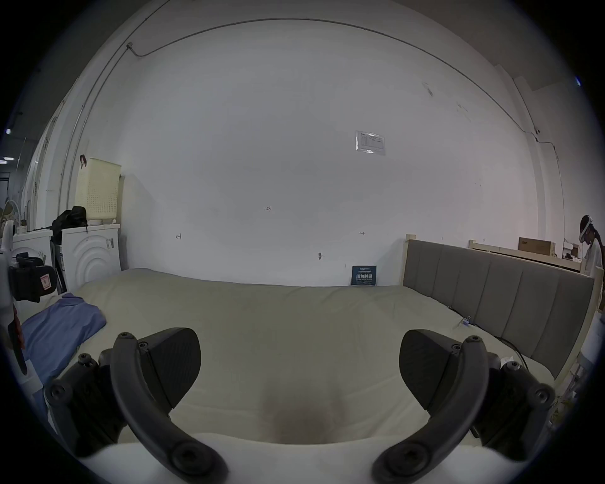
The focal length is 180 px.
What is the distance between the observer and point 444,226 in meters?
1.157

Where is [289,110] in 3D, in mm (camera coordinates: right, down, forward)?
(-92, -895, 1002)

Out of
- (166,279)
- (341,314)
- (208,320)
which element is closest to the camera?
(208,320)

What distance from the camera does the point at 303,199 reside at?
1.075 metres

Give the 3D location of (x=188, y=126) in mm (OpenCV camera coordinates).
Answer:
(-840, -850, 957)

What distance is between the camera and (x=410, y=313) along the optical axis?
0.644 m

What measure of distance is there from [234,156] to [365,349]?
1216mm

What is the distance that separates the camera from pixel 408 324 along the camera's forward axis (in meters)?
0.560

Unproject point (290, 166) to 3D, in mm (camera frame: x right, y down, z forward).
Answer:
(-79, -471, 1048)

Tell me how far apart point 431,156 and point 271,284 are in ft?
5.083

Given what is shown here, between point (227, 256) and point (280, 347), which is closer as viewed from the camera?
point (280, 347)

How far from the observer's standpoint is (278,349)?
0.458m

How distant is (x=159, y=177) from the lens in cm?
99.0

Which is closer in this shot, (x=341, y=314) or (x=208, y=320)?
(x=208, y=320)

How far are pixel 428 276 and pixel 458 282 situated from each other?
224 millimetres

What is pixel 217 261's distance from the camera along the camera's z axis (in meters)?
1.076

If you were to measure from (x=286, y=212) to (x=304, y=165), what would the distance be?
31.6cm

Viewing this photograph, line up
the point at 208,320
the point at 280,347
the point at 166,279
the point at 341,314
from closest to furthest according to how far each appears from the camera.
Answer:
the point at 280,347, the point at 208,320, the point at 341,314, the point at 166,279

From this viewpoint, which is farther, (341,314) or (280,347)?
(341,314)

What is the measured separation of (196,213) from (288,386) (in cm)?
110.7

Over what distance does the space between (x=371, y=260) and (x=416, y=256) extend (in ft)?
0.998

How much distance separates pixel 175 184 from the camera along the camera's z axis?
1006mm

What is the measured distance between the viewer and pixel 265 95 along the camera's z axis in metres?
0.974
